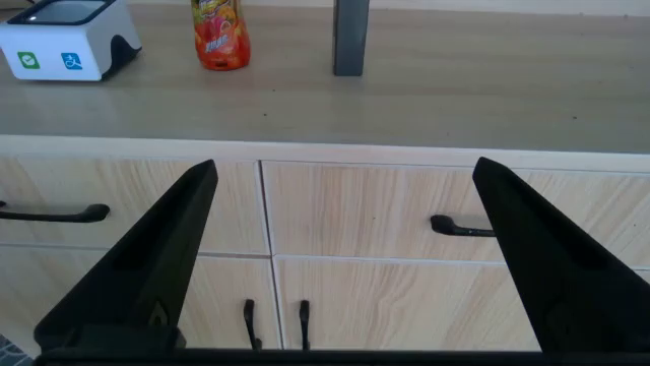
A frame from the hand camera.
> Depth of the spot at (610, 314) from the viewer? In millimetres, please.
66 millimetres
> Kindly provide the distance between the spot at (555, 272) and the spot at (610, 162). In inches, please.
10.5 inches
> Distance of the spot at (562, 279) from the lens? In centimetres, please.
7.7 centimetres
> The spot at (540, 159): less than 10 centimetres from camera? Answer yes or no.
No
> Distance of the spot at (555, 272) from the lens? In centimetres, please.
8.0 centimetres
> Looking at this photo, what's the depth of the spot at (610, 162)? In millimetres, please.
271 millimetres
